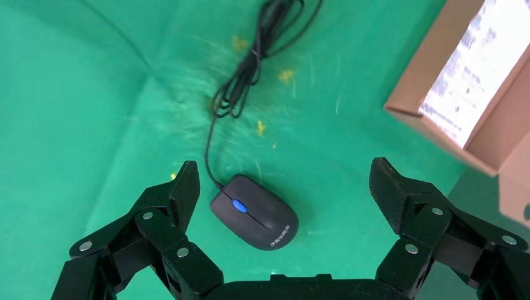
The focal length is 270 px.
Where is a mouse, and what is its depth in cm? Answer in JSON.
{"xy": [256, 215], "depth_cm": 28.5}
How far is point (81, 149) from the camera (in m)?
0.23
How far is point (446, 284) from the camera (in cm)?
48.1
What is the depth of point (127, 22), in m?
0.21
